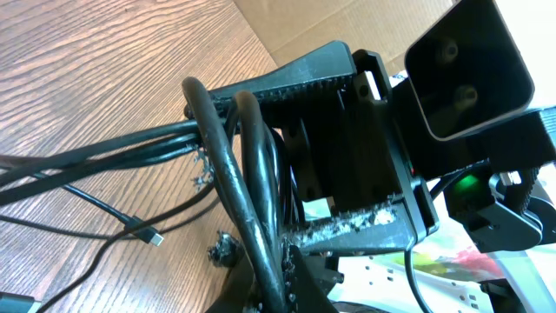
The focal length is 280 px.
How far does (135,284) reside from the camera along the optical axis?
1.048ft

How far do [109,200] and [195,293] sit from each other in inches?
6.52

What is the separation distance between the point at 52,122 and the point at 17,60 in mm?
71

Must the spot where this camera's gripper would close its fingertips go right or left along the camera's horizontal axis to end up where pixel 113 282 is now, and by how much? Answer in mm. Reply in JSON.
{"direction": "left", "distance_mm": 179}

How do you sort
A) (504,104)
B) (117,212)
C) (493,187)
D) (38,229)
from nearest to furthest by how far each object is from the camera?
(504,104) → (493,187) → (38,229) → (117,212)

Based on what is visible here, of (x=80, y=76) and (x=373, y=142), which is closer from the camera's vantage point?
(x=373, y=142)

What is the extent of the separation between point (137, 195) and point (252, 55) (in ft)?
1.523

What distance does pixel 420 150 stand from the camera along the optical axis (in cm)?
13.0

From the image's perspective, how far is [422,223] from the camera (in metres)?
0.122

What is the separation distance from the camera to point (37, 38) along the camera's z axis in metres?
0.316

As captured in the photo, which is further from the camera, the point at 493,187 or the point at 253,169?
the point at 493,187

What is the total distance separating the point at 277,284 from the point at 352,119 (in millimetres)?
96

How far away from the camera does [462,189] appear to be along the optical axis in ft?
0.659

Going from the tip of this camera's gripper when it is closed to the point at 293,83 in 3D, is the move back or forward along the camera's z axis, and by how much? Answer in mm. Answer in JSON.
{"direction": "forward", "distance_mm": 26}

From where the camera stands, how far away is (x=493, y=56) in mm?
88

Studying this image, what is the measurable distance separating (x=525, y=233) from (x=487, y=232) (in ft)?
0.069

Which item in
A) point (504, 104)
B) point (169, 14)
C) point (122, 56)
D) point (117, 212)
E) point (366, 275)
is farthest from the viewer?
point (169, 14)

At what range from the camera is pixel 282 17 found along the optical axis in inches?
27.53

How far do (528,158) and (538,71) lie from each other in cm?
3.1

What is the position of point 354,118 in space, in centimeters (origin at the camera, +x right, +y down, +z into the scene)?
(3.7, -1.9, 13.9)

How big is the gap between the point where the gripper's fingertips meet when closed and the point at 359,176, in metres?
0.066

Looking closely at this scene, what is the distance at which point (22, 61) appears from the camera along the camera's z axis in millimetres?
297

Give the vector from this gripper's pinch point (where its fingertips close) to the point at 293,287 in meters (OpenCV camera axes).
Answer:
(0.004, -0.004, -0.031)

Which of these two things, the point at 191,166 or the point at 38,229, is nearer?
the point at 38,229

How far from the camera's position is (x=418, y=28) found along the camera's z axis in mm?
648

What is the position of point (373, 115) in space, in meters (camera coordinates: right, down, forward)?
(0.044, -0.019, 0.131)

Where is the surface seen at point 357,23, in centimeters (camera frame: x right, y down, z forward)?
(18.8, -31.8, 67.1)
